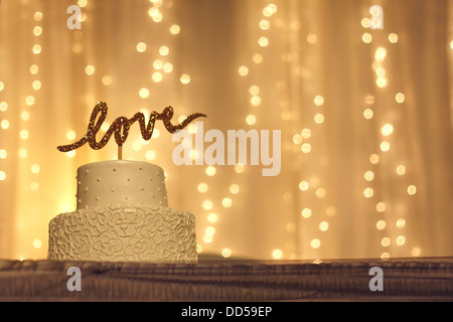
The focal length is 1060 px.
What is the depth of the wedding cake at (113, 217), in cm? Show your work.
Opposite edges: (48, 224), (195, 223)
True size ≈ 22.5 cm
Apparent size = √((195 - 48)² + (224 - 223)²) = 147 px
Distance from the camera = focal length × true size / apparent size = 1060 × 22.5 / 147 = 162.2 cm
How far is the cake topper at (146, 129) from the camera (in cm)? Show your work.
Opposite edges: (57, 149), (206, 115)
True size ≈ 24.3 cm
Apparent size = √((206 - 57)² + (149 - 115)²) = 153 px
Distance from the camera = focal length × true size / apparent size = 1060 × 24.3 / 153 = 168.4 cm
